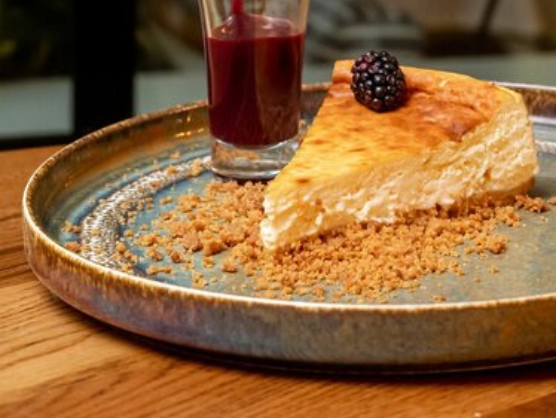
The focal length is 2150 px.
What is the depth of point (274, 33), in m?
0.813
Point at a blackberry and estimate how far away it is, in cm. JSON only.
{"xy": [378, 81], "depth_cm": 79.1}
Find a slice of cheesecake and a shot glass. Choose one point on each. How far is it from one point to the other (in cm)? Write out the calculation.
Slice of cheesecake: pixel (402, 156), depth ≈ 76.4 cm
Shot glass: pixel (253, 52), depth ≈ 81.1 cm
Difference across the image ≈ 6.8 cm
Depth difference = 81.1 − 76.4 = 4.7 cm
Distance = √(difference across the image² + depth difference²) = √(6.8² + 4.7²) = 8.3 cm
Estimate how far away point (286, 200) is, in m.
0.734
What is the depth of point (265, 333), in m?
0.624
